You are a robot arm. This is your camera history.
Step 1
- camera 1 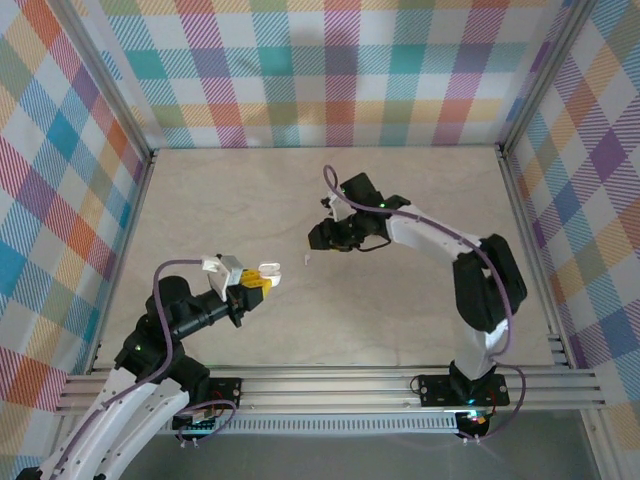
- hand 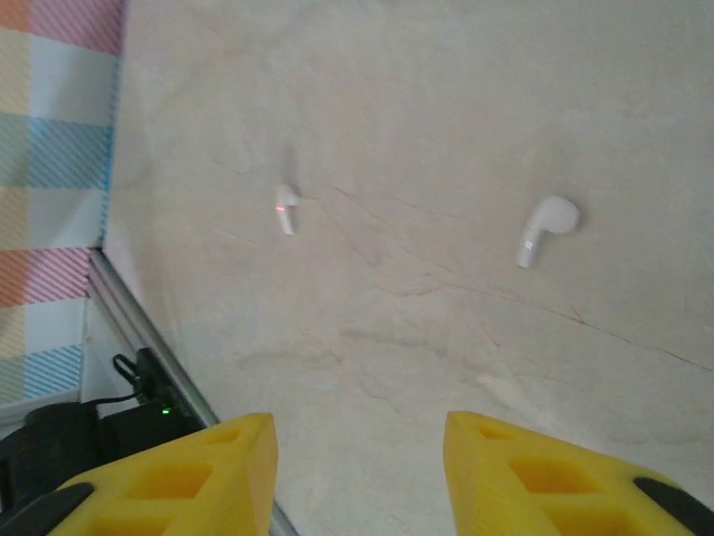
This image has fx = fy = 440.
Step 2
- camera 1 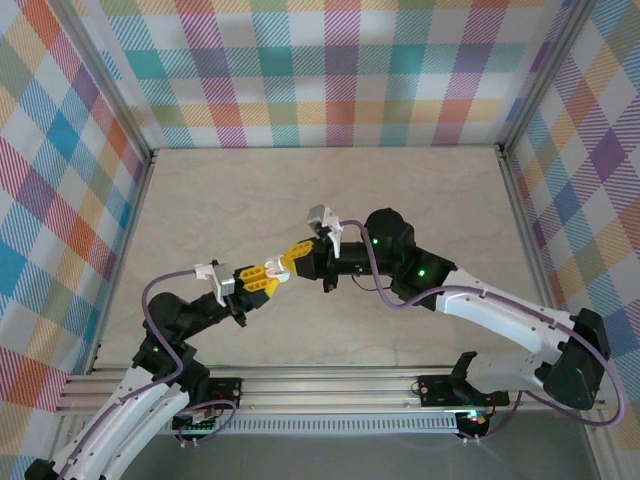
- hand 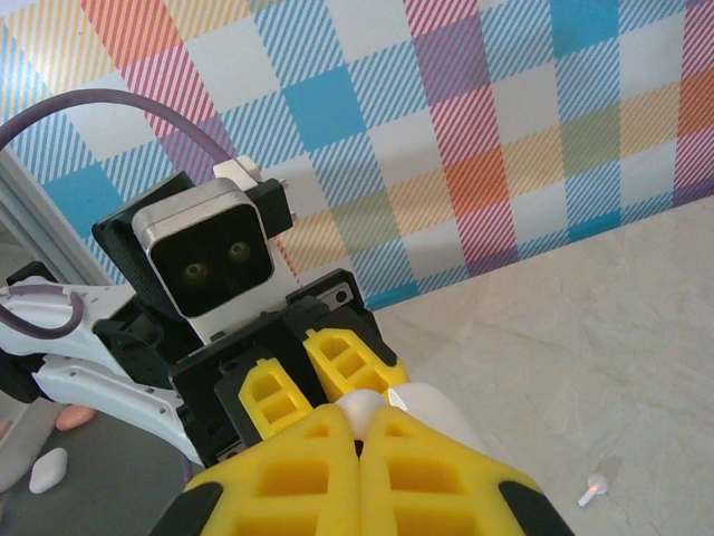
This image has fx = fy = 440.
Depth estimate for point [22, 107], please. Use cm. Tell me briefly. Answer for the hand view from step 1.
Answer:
Point [22, 107] lies at roughly 49.3 centimeters from the camera.
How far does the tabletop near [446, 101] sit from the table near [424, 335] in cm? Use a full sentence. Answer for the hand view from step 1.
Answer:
The segment joining the table near [424, 335] and the tabletop near [446, 101] has a length of 11.8 centimeters.
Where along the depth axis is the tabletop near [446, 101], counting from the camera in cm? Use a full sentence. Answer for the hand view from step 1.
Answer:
The tabletop near [446, 101] appears at a camera distance of 21.0 centimeters.
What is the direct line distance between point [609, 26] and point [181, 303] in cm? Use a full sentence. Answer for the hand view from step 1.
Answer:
A straight line from point [609, 26] to point [181, 303] would be 39.5 centimeters long.
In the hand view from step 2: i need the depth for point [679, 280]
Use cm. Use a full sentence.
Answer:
As far as I can tell, point [679, 280] is 52.6 centimeters from the camera.
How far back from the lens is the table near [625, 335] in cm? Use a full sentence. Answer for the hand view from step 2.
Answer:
The table near [625, 335] lies at roughly 48.9 centimeters from the camera.
